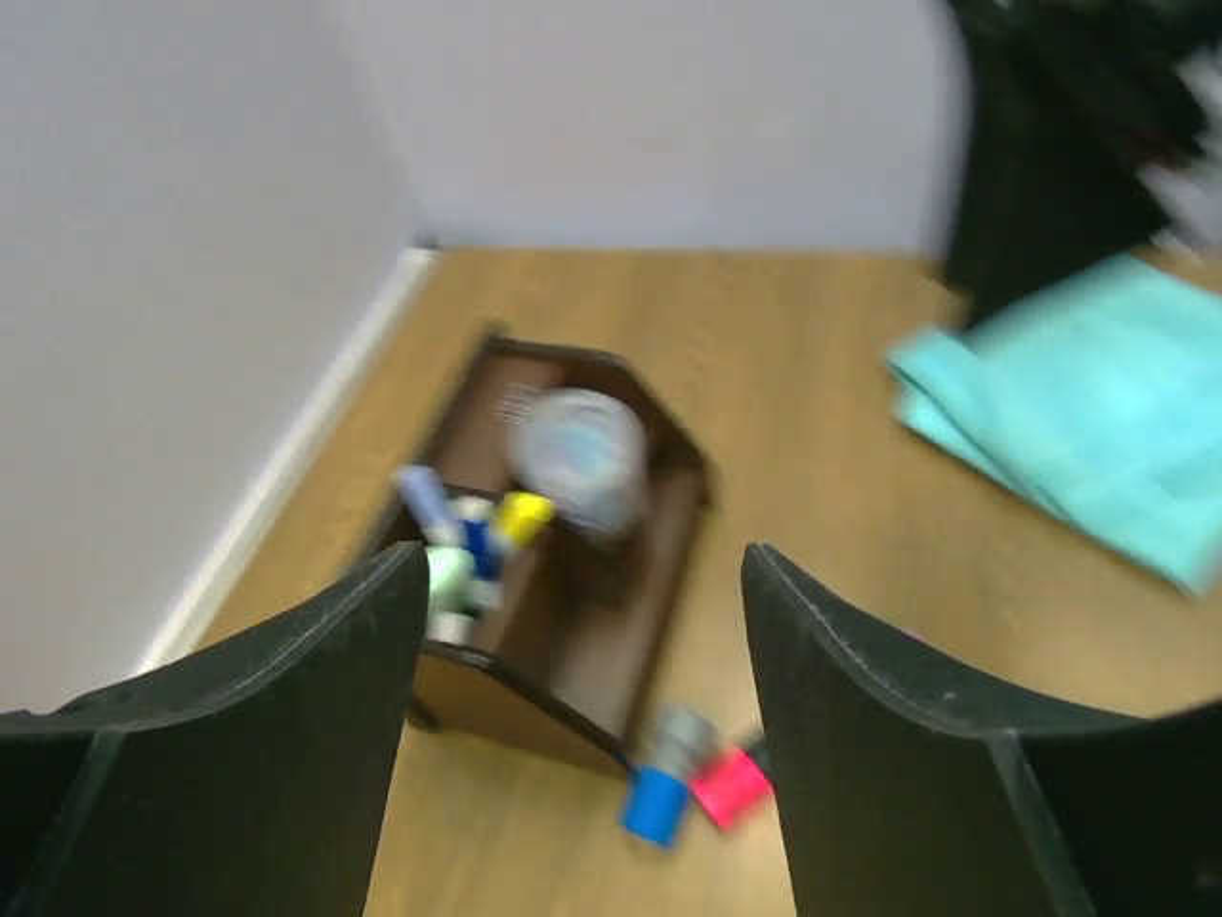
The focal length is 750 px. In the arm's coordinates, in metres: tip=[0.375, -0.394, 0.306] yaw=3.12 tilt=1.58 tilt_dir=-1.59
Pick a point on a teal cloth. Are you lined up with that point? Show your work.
Teal cloth: pixel (1083, 396)
Going straight down, the gripper lands at: (734, 881)
Offset right in the image ≈ 0.246 m
Offset up in the image ≈ 0.253 m
Image right, in the arm's axes = (cos(yaw), sin(yaw)) = (cos(3.12), sin(3.12)) = (-1.000, 0.022)
Image up, in the arm's axes = (-sin(yaw), cos(yaw)) = (-0.022, -1.000)
Move = offset right * image right + offset up * image up = 0.246 * (-1.000, 0.022) + 0.253 * (-0.022, -1.000) = (-0.252, -0.248) m
Goal = tip + move = (0.375, -0.394) + (-0.252, -0.248) = (0.123, -0.642) m
Length of the move = sqrt((-0.252)^2 + (-0.248)^2) = 0.354 m
Lined up (within 0.02 m)? 0.354 >= 0.02, so no
